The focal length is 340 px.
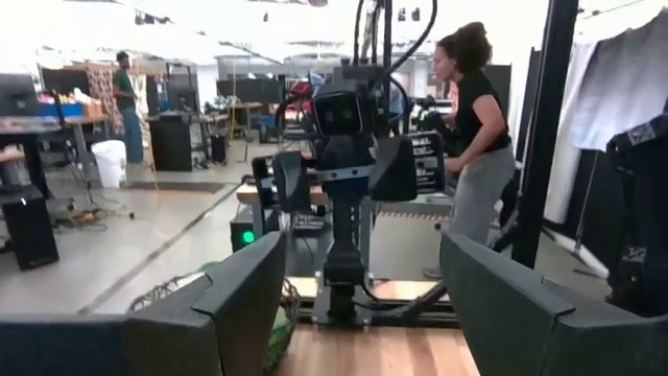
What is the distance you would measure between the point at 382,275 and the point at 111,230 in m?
2.864

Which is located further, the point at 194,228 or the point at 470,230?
the point at 194,228

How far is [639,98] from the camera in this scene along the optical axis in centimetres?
223.4

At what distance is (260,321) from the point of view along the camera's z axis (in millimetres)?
81

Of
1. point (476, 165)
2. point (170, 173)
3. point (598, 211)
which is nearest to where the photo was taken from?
point (476, 165)

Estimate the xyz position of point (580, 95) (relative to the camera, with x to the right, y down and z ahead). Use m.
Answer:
(2.208, -0.859, 3.018)

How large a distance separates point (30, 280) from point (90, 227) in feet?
3.542

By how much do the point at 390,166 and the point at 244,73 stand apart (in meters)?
5.831

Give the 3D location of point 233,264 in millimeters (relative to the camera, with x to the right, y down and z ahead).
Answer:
(-24, 17, 79)

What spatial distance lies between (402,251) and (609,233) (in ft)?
5.215

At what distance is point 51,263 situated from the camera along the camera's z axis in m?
2.809

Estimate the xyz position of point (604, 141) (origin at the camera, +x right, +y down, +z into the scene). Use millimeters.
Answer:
(2094, -384, 2606)

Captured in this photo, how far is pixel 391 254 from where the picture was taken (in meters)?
2.930

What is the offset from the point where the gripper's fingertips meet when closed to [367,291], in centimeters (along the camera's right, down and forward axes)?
(6.3, 21.4, 66.9)

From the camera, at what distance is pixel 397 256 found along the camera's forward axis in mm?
2907

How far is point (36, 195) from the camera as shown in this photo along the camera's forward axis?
2696mm

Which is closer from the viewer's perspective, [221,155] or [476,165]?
[476,165]

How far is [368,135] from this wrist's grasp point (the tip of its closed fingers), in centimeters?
24.6

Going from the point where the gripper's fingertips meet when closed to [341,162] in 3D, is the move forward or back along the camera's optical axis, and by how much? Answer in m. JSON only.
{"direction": "forward", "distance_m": 0.236}

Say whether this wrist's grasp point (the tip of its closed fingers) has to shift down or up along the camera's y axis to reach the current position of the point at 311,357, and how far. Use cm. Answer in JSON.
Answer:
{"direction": "down", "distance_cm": 30.0}

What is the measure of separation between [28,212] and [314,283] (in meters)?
2.970

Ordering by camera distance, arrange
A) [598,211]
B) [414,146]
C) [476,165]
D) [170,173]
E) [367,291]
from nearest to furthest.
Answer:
[414,146] → [367,291] → [476,165] → [598,211] → [170,173]

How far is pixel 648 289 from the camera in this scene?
0.661 m

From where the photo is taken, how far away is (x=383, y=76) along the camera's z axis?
38.3 centimetres

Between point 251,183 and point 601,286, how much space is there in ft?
8.770

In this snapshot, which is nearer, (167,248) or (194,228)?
(167,248)

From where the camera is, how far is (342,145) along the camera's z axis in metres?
0.345
